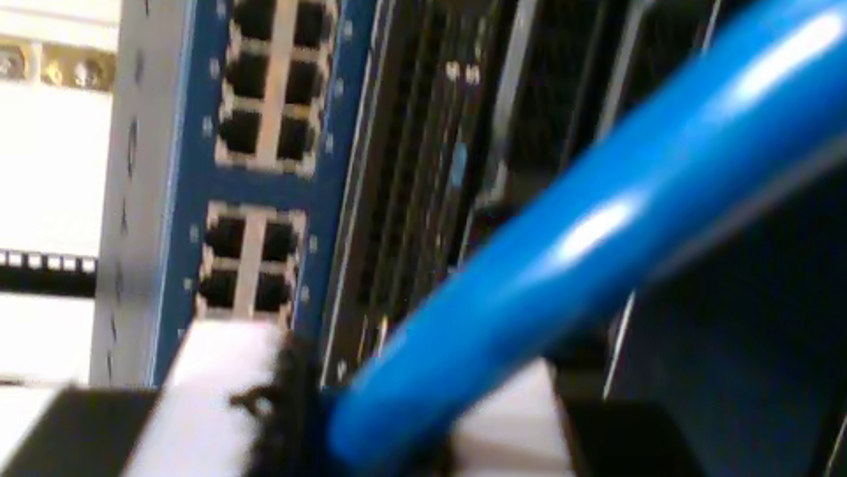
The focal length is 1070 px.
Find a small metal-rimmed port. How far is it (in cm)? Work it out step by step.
Location: (240, 127)
Opposite edges: (235, 154), (241, 110)
Size in the image = sqrt((241 - 235)^2 + (154 - 110)^2) = 44 px
True size ≈ 1.1 cm
Depth = focal length * true size / size in the image = 1070 * 1.1 / 44 = 26.8 cm
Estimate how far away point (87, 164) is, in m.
2.34
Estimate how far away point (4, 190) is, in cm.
229.6
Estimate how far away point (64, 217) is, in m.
2.35
